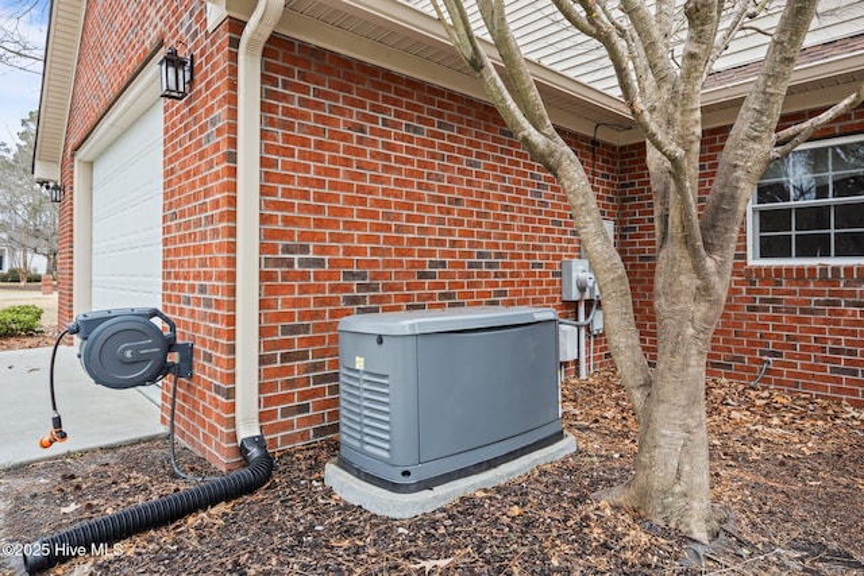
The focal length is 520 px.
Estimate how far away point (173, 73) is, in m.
3.436
